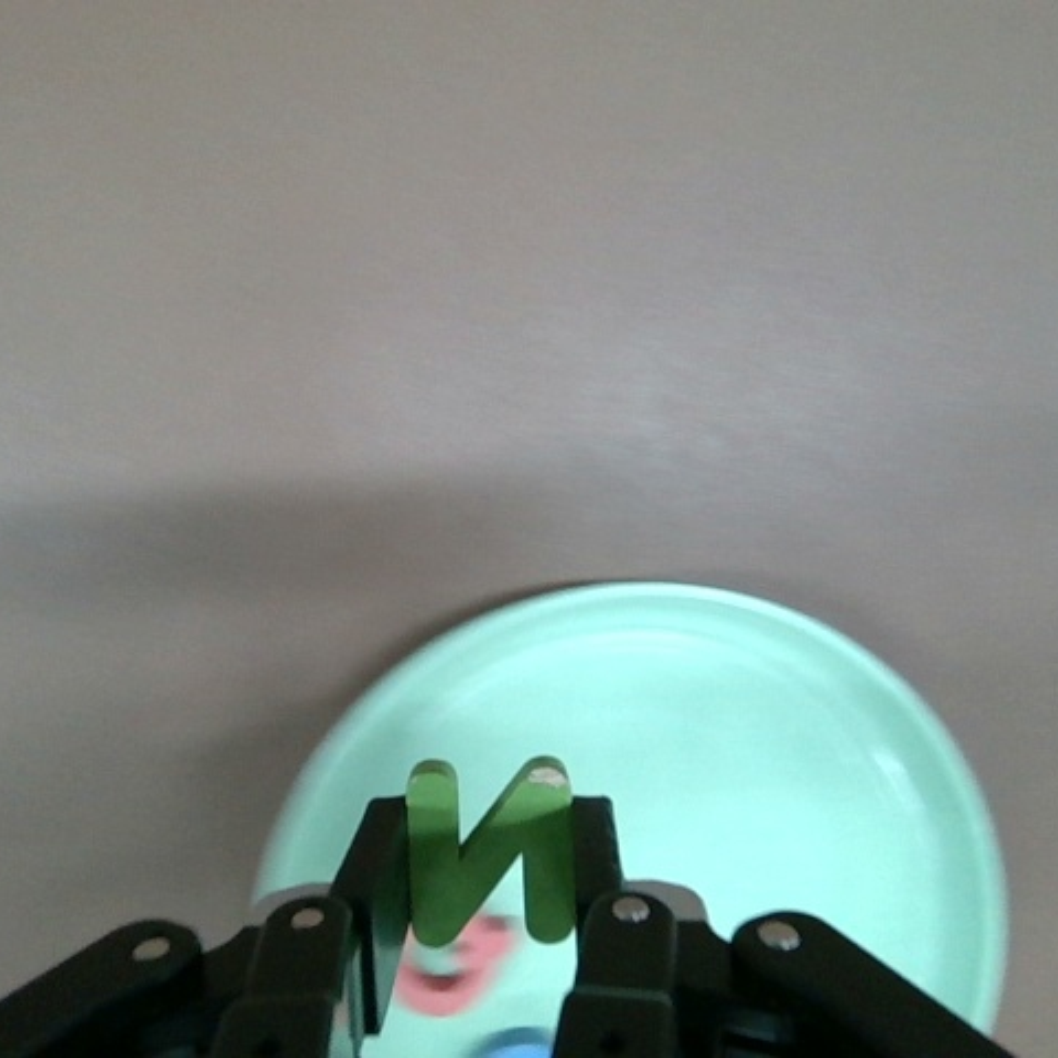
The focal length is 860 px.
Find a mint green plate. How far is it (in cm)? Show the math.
Position in the image: (776, 772)
Opposite edges: (348, 715), (993, 835)
Span in the image = sqrt((993 - 348)^2 + (835 - 715)^2) = 656 px
Physical span: about 17.6 cm
Distance = focal length * physical span / span in the image = 860 * 17.6 / 656 = 23.1 cm
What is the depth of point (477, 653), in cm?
22.5
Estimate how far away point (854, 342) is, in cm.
24.3
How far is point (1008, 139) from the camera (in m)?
0.242
